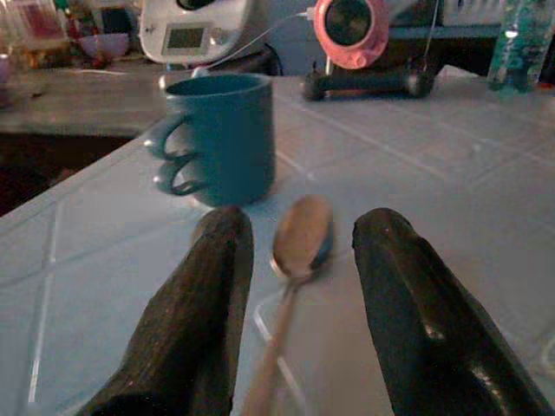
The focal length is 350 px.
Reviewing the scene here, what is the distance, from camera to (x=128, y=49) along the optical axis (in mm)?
1063

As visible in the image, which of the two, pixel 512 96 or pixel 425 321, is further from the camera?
pixel 512 96

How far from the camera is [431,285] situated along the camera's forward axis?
6.6 cm

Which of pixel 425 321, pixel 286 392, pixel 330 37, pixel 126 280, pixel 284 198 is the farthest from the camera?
pixel 330 37

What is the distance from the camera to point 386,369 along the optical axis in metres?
0.080

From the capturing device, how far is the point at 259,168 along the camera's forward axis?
25.2cm

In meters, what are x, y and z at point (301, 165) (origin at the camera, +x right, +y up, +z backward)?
(0.023, 0.038, -0.345)

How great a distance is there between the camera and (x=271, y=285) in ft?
0.676

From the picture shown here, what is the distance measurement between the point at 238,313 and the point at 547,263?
21.4cm

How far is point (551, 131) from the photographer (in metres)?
0.375

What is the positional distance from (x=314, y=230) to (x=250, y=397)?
101 millimetres

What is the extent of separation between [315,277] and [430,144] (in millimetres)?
238

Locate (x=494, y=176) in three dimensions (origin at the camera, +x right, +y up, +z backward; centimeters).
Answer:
(18.8, 2.5, -30.2)

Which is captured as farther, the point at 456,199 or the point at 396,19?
the point at 396,19

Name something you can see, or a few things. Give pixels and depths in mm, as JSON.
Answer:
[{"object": "dark blue ceramic mug", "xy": [221, 139], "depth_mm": 230}, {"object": "slim metal spoon", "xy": [295, 261], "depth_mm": 201}]

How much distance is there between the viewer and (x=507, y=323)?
17.4 centimetres

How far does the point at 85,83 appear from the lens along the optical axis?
897mm

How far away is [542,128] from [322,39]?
382 millimetres
